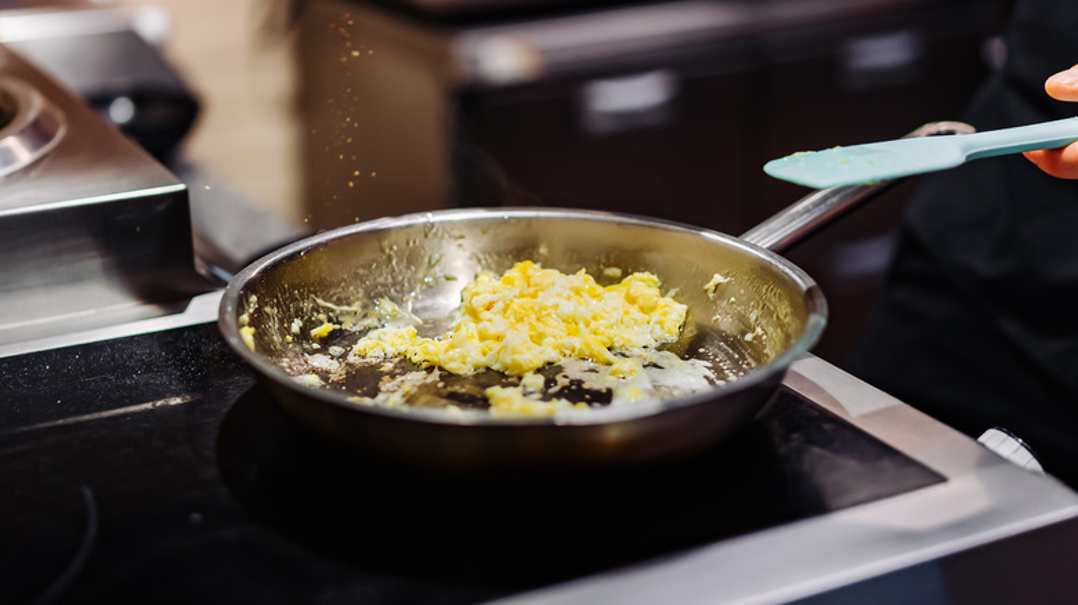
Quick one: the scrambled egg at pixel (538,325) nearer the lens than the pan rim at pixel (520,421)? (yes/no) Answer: No
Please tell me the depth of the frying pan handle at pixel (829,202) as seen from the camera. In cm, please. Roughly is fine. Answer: 75
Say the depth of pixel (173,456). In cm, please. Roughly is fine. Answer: 66
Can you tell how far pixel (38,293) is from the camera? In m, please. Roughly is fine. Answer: 0.78
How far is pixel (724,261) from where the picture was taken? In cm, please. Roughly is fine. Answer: 74
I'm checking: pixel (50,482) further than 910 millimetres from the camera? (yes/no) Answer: No
